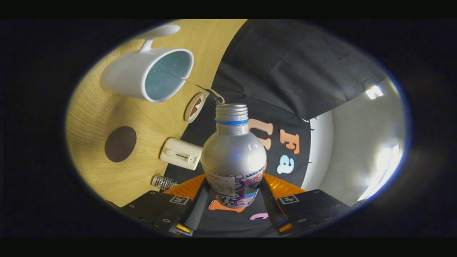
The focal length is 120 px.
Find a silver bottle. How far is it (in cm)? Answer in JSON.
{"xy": [234, 154], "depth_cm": 9.1}
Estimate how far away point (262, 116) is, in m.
0.978
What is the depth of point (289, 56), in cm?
51.1
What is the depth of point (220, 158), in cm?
9.3
